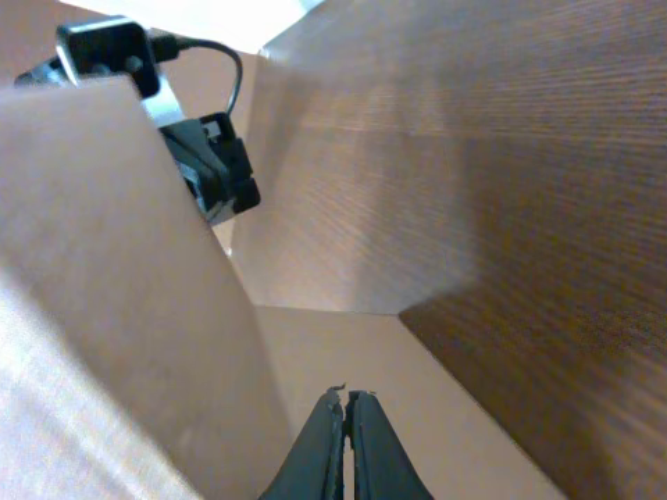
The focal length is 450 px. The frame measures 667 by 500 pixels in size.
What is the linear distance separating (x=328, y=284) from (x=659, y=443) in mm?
310

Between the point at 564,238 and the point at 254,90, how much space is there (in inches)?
32.50

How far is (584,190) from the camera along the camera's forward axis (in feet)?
0.588

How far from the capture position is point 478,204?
0.240 meters

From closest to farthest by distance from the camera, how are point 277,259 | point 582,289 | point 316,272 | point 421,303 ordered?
point 582,289
point 421,303
point 316,272
point 277,259

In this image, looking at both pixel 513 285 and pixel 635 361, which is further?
pixel 513 285

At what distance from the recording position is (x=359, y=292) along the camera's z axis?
0.367 metres

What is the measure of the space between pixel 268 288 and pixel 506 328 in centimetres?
46.7

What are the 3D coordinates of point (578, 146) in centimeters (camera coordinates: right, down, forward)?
(10.2, -4.3, 18.3)

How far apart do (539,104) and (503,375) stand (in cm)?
12.8

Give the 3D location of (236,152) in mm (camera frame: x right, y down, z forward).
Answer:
(-68, -69, 321)

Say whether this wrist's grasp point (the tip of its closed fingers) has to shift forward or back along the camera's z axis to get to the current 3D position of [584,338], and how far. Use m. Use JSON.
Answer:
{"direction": "forward", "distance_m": 0.078}

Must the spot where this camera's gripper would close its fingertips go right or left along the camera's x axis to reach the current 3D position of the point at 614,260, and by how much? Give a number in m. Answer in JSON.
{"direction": "right", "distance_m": 0.102}

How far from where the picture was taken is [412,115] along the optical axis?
0.314 metres

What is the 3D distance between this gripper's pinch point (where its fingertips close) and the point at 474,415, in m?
0.143

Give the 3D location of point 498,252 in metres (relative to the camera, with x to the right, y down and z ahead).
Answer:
(0.083, 0.001, 0.222)

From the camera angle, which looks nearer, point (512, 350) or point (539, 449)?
point (539, 449)

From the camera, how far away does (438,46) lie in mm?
292

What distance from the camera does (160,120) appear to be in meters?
0.283

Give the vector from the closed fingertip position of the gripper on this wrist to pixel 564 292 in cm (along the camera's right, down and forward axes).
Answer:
(9.3, -1.7, 8.8)

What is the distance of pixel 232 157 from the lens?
0.319 meters

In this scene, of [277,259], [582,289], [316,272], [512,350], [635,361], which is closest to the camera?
[635,361]

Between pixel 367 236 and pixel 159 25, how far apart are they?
0.639 metres

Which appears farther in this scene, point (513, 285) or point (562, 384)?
point (513, 285)

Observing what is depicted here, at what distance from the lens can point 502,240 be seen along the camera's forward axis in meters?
0.220

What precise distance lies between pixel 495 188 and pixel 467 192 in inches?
0.90

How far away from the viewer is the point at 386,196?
1.110 ft
